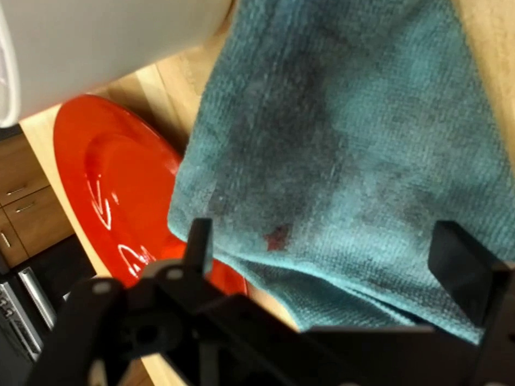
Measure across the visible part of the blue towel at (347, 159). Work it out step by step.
Real size ≈ 13.4 cm
Endpoints: (188, 147), (511, 172)
Apparent size = √((511 - 188)² + (172 - 147)²) = 324 px
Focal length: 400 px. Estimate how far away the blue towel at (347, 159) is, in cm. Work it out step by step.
Depth = focal length · real size / apparent size = 400 · 13.4 / 324 = 16.5 cm
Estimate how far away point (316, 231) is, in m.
0.177
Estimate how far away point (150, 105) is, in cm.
29.3
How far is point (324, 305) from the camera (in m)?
0.202
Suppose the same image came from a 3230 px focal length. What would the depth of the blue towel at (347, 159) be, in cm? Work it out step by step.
Depth = focal length · real size / apparent size = 3230 · 13.4 / 324 = 133.6 cm
